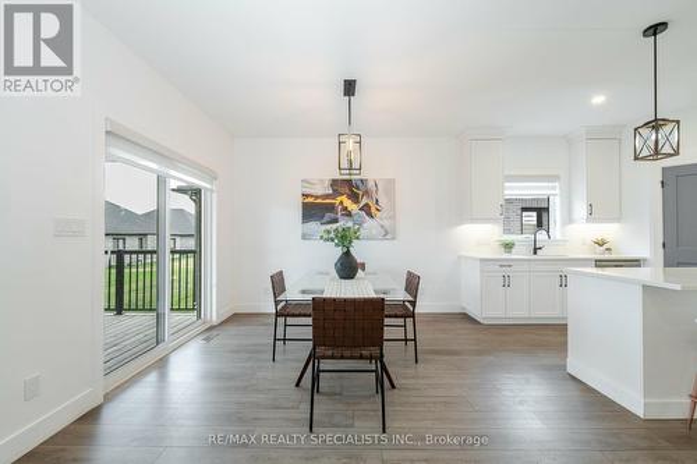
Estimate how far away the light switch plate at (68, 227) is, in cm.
221.3
